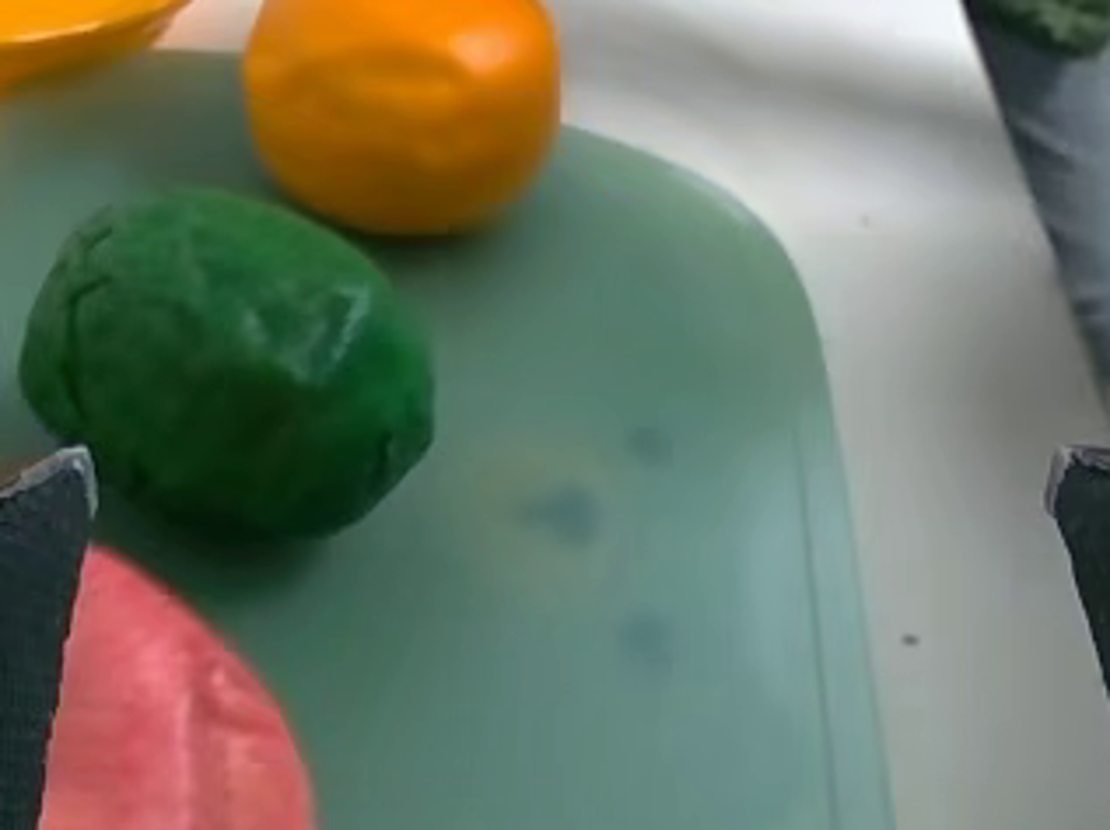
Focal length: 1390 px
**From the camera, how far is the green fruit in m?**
0.205

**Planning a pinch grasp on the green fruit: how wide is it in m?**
0.065

